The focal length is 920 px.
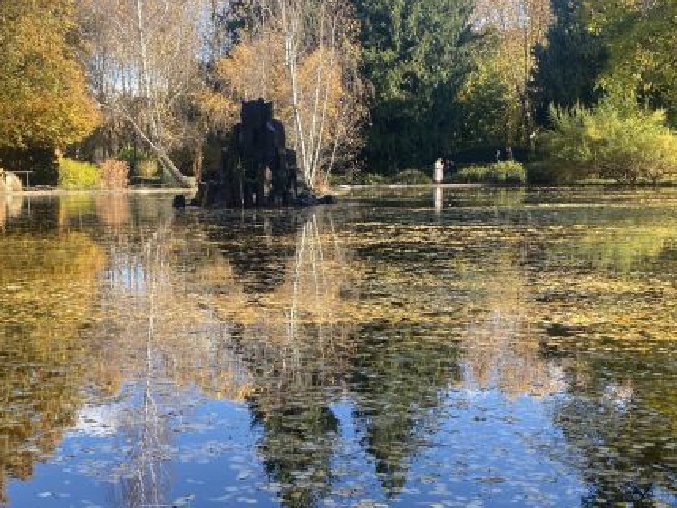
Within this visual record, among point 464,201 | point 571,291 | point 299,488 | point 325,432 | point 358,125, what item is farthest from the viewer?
point 358,125

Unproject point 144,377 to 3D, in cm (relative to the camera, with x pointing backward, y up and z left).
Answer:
(-612, -84, 131)

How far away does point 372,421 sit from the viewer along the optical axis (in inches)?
205

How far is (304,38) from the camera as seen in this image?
36.5 m

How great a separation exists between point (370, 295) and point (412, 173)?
34.5 meters

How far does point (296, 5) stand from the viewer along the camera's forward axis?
30476mm

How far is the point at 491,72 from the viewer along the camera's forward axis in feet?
157

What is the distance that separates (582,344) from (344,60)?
3175cm

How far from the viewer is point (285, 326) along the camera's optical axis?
785cm

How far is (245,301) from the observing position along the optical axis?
358 inches

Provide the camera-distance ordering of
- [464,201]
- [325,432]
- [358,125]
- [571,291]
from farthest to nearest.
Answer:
[358,125], [464,201], [571,291], [325,432]

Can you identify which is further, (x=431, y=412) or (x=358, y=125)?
(x=358, y=125)

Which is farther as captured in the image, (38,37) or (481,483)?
(38,37)

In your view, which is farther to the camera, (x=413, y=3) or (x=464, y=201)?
(x=413, y=3)

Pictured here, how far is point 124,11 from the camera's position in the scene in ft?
135

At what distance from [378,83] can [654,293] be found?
116 ft

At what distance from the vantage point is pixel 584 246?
46.5 ft

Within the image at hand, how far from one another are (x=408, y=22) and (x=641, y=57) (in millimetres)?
23042

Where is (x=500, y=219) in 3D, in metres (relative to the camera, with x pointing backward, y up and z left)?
(-20.00, 0.75, -3.42)

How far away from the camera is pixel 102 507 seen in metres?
3.95

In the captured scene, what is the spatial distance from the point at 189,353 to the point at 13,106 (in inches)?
1156

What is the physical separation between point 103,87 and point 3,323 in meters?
39.1

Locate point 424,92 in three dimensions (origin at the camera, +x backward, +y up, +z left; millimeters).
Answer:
(-43997, 7676, -4045)
